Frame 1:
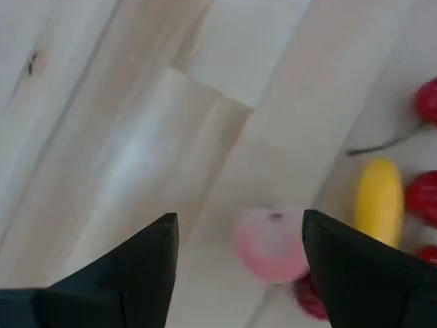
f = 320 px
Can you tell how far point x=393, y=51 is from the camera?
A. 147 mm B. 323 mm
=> A
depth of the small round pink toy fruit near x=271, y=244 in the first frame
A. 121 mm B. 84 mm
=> A
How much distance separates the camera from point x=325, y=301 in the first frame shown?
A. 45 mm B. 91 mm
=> B
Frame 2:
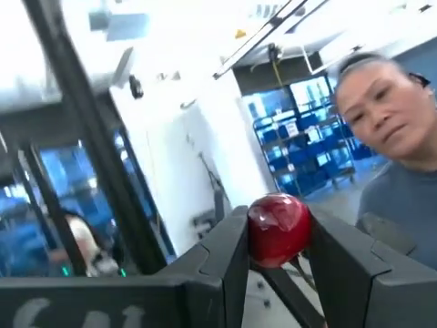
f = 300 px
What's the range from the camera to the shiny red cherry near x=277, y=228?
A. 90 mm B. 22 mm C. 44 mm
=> A
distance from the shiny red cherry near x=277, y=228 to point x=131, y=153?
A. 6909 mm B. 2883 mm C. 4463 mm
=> C
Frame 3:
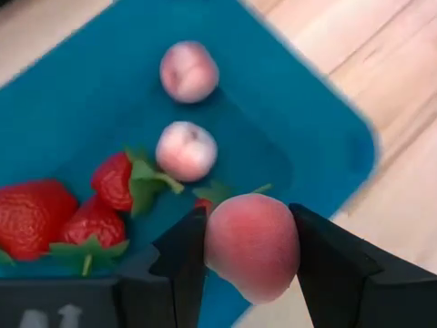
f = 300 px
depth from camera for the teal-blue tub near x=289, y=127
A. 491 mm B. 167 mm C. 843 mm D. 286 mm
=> B
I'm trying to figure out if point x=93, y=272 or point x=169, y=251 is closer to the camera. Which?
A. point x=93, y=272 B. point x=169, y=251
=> B
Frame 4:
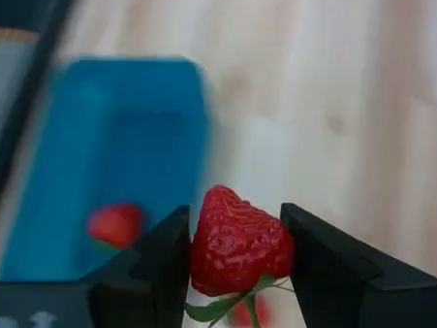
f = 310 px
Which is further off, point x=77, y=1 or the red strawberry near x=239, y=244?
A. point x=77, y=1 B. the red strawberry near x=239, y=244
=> A
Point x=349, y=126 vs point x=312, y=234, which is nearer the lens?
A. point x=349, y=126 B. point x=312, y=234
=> B
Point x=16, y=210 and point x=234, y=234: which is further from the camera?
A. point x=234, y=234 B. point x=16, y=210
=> B
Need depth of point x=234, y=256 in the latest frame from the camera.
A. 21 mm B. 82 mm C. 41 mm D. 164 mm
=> B
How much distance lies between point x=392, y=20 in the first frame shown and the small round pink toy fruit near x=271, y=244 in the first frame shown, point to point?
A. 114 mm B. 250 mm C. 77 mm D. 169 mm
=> A
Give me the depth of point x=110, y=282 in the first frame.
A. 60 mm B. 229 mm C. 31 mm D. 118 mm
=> A
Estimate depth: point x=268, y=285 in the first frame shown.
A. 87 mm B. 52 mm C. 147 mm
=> C
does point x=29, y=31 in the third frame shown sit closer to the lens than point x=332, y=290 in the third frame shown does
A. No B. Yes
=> A
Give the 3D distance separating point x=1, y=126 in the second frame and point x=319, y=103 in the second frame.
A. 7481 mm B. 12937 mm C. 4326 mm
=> C
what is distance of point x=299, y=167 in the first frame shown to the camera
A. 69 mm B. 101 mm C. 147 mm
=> C
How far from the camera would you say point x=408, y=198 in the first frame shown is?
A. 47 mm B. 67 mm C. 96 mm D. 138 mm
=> D
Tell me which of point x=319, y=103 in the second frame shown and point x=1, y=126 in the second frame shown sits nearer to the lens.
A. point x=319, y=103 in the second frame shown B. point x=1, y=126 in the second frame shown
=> B
